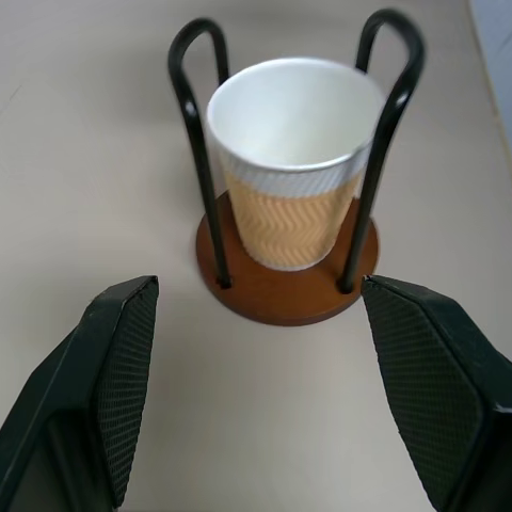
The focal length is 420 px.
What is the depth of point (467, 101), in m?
0.29
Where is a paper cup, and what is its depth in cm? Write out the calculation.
Position in the image: (291, 122)
Endpoints: (251, 256), (309, 59)
Size in pixels = √((309 − 251)² + (256 − 59)²) = 205 px
True size ≈ 10.2 cm
Depth = focal length × true size ÷ size in pixels = 420 × 10.2 ÷ 205 = 20.9 cm
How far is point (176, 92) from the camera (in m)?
0.15
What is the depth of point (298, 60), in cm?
19.5
